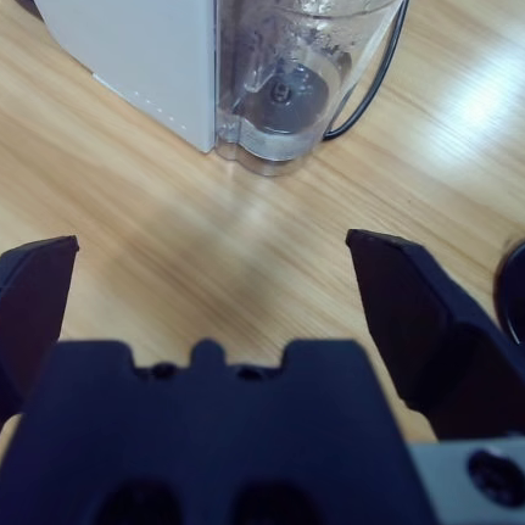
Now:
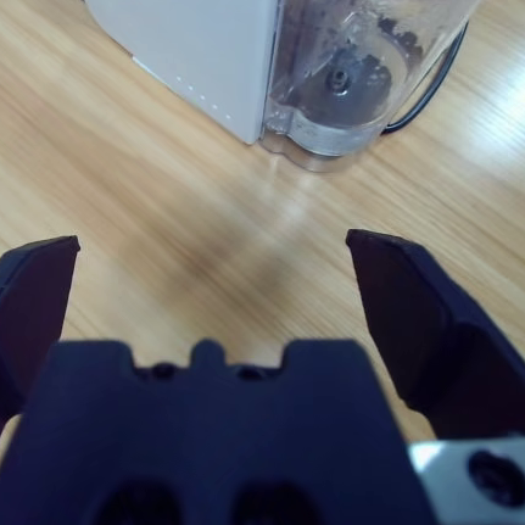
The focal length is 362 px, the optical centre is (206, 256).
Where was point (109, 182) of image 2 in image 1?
[73, 191]
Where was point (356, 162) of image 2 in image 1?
[303, 166]
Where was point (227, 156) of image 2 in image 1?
[185, 164]
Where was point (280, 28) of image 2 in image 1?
[220, 47]
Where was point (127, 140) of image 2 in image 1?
[90, 152]
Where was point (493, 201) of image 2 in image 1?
[427, 197]
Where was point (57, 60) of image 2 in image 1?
[20, 78]
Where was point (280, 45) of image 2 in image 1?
[222, 62]
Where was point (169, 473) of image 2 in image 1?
on the gripper
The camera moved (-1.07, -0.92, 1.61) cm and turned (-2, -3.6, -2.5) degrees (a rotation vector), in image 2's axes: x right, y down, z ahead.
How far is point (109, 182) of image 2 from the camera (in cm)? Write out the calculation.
Match in image 1: (73, 191)
Lens distortion: small
With the camera's turn undone = (73, 191) rotated by (2, 3.6, 2.5) degrees = (101, 174)
Parallax in x = 101 - 109 = -8 px, too small to triangulate
Estimated depth ≈ 27.1 cm
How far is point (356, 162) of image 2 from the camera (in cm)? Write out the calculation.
Match in image 1: (303, 166)
Lens distortion: small
With the camera's turn undone = (303, 166) rotated by (2, 3.6, 2.5) degrees = (333, 156)
Parallax in x = 333 - 356 = -23 px
Pixels from centre = 333 - 206 = 127 px
Depth = (focal length × move right - pixels from centre × move ahead) / parallax = (362 × (-1.07) - 127 × 1.61) / (-23) = (-387.34 - 204.47) / (-23) = -591.81 / (-23) = 25.7 cm
